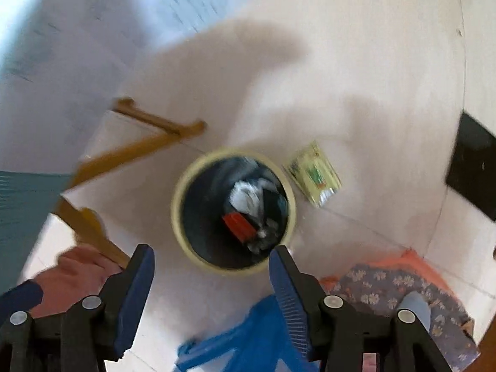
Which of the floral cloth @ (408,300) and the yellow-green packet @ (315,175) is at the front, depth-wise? the floral cloth
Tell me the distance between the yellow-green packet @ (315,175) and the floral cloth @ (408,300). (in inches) ~16.8in
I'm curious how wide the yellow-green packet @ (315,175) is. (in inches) About 5.8in.
